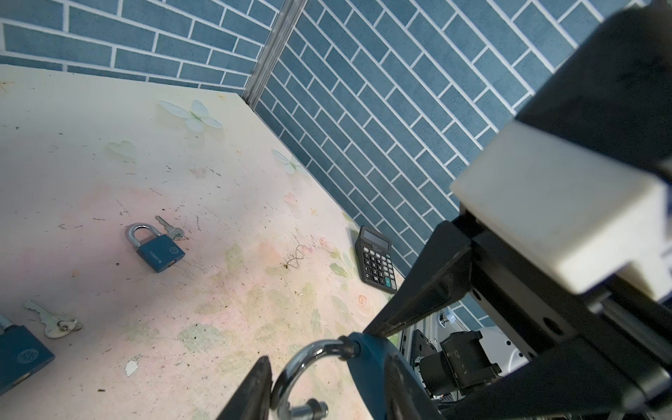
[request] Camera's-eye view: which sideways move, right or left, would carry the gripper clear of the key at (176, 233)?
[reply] right
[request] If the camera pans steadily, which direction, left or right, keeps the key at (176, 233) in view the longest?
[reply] left
